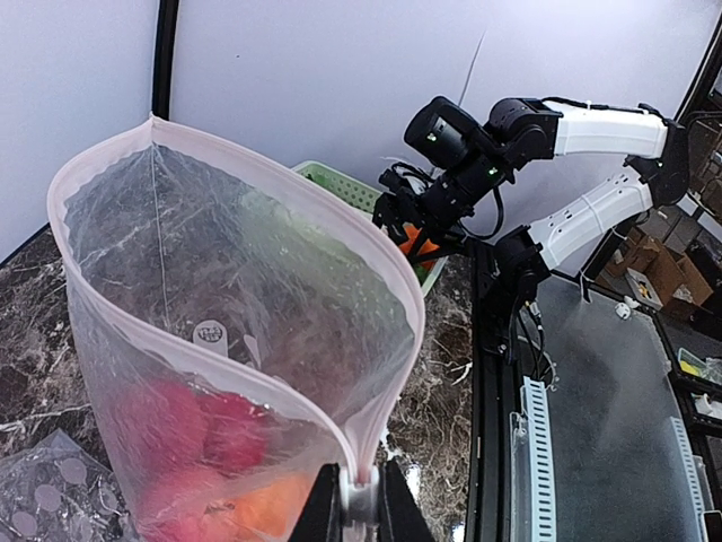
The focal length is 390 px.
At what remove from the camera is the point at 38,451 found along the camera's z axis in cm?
27.1

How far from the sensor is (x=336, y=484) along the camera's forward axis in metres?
0.079

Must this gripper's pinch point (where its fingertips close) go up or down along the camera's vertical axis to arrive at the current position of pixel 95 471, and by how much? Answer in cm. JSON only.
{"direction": "down", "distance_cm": 13.8}

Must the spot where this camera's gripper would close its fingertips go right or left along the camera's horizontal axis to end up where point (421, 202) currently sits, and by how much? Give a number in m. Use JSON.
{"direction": "right", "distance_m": 0.085}

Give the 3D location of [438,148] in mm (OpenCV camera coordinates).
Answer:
(96, -136, 403)

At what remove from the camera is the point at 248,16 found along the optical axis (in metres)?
0.602

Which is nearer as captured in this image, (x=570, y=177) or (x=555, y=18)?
(x=555, y=18)

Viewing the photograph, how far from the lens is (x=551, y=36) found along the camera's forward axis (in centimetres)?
51.8

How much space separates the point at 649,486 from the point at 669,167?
468 millimetres

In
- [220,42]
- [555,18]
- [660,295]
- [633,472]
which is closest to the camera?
[633,472]

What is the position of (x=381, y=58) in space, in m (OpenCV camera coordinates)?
(0.054, -0.379, 0.612)

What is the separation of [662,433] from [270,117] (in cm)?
96.0

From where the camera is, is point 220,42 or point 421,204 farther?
point 220,42

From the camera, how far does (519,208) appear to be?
2.395 feet

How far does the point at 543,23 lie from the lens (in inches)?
19.98

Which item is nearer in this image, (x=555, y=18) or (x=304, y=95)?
(x=555, y=18)

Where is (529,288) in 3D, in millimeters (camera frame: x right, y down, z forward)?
(262, 23, 527)

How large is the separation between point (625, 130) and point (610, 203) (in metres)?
0.117

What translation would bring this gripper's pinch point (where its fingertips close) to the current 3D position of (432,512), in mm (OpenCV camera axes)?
(84, 199, 258)

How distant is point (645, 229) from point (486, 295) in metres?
3.229

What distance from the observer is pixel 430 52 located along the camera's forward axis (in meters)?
0.588

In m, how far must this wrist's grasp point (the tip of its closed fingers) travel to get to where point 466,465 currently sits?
0.376

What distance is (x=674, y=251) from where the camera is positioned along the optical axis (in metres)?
2.701

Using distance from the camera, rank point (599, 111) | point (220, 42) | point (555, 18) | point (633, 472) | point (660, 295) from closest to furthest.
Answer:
point (599, 111), point (633, 472), point (555, 18), point (220, 42), point (660, 295)

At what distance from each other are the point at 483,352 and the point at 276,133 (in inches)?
22.21

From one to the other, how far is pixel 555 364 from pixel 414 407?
0.924ft

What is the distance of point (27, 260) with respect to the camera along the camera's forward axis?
44.0 cm
